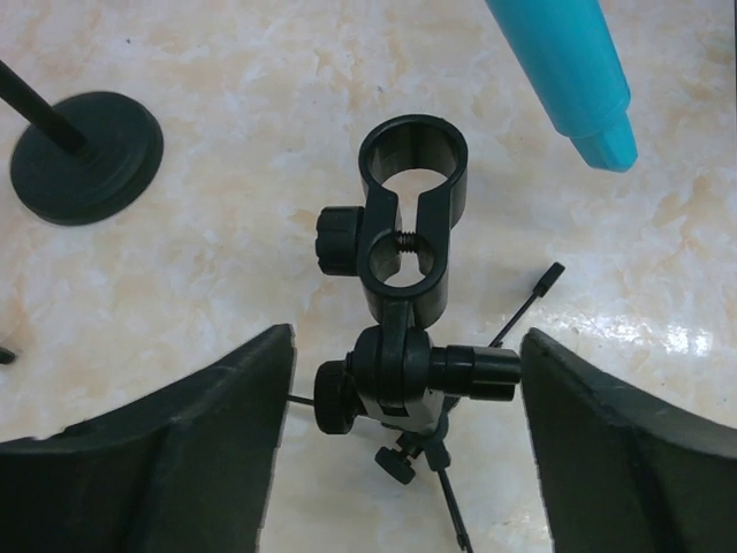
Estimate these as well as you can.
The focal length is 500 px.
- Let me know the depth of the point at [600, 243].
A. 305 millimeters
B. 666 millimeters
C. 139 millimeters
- A.
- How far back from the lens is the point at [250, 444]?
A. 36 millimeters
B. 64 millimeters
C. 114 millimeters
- C.
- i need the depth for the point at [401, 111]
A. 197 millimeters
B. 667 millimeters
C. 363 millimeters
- C.
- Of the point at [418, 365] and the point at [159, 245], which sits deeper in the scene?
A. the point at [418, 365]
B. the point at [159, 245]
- B.
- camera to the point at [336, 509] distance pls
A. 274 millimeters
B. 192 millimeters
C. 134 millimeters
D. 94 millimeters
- A.
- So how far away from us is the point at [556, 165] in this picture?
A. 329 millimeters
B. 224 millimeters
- A.
